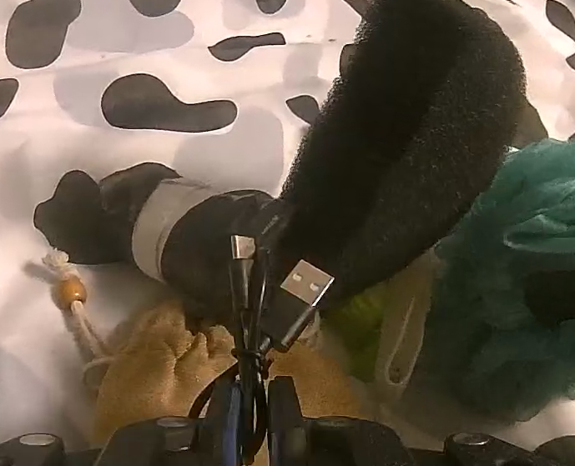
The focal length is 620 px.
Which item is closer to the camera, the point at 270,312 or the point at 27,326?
the point at 270,312

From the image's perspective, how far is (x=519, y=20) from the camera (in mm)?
446

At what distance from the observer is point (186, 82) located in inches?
13.88

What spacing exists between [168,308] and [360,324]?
0.253 ft

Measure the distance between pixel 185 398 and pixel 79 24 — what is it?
0.900ft

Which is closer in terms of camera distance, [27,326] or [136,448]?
[136,448]

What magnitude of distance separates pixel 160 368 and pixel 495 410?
0.13m

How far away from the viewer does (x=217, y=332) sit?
21.6 cm

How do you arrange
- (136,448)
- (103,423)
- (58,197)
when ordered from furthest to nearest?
1. (58,197)
2. (103,423)
3. (136,448)

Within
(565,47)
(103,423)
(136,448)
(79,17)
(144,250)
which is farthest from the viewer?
(565,47)

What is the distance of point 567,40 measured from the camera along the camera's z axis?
1.570 ft

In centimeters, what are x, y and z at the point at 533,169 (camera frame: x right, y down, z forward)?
(9.3, -2.4, 22.0)

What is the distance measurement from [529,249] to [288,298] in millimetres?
97

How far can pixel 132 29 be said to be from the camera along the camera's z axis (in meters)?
0.38

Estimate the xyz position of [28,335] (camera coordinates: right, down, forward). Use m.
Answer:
(-0.099, 0.039, 0.222)

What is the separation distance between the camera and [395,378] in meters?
0.23

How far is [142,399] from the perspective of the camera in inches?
7.60

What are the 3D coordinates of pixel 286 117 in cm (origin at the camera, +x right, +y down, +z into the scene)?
(0.0, -6.5, 34.6)

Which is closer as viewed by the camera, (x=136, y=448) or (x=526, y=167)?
(x=136, y=448)

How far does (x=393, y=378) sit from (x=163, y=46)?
0.850ft

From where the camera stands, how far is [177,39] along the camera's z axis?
1.264 ft

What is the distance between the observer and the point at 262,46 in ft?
1.29

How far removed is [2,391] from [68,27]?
0.25m
